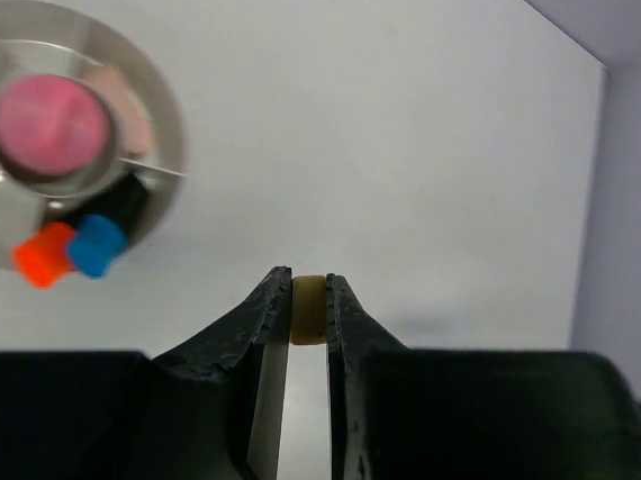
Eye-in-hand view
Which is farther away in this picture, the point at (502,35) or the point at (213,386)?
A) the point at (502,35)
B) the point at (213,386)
A
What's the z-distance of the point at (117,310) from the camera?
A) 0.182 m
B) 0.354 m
B
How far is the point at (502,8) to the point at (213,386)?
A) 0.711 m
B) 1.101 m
A
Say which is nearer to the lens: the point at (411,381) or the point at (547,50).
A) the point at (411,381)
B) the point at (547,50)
A
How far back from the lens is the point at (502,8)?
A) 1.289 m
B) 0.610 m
B
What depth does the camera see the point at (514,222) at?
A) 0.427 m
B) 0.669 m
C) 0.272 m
B
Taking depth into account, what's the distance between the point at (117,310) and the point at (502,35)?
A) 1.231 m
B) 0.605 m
B
